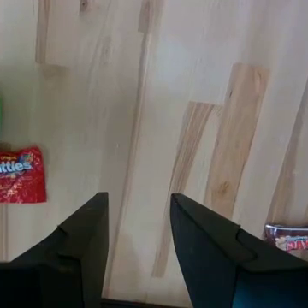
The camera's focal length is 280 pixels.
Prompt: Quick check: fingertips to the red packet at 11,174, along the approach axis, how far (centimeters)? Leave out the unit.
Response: 21

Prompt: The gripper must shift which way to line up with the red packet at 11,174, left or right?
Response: left

